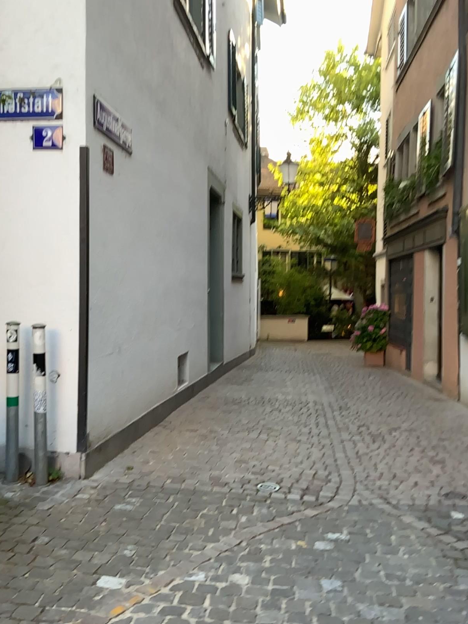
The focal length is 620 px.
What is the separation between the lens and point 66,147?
4065 millimetres

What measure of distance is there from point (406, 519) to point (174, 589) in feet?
5.01

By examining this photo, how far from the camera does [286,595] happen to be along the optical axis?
263cm

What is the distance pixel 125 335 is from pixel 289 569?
8.31 ft

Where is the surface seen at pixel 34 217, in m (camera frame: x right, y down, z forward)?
(-1.32, -0.62, 4.12)

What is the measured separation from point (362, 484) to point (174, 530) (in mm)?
1488

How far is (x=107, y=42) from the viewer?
4424 mm

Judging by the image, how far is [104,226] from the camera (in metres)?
4.52

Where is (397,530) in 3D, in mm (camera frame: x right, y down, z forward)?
(883, 1184, 3388)

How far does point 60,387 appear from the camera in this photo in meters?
4.10

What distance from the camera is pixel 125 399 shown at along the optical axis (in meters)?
4.96

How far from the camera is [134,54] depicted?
16.2 feet

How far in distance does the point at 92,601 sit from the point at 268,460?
2334mm

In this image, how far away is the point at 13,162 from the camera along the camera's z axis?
4.13m

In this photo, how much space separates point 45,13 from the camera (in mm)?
4077

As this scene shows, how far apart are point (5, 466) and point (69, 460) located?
0.44 meters

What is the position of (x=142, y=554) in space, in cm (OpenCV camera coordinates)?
(-44, 116, 302)
